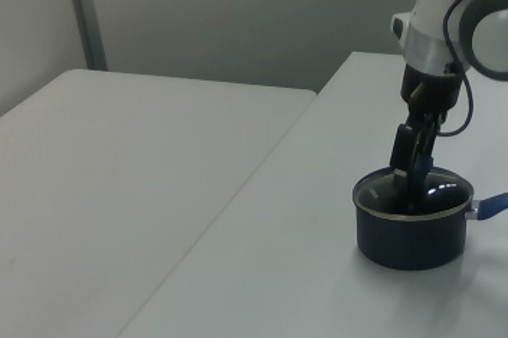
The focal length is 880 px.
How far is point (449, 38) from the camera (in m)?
1.04
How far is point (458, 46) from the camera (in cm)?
105.2
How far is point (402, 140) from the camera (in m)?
1.12
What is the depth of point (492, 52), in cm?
93.6
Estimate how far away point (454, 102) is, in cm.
112.5
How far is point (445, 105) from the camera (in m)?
1.12
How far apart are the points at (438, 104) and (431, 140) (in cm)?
12.6
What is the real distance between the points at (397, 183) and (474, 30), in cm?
28.2
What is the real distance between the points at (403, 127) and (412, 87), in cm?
5.2
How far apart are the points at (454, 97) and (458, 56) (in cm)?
6.5
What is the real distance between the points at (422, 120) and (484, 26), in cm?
21.2
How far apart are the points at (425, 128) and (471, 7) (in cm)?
22.3
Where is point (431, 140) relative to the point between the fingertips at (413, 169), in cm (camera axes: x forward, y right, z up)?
1.1, 2.6, 4.2
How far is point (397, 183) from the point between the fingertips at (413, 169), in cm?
5.7
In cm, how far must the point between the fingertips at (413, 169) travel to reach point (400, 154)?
7.3
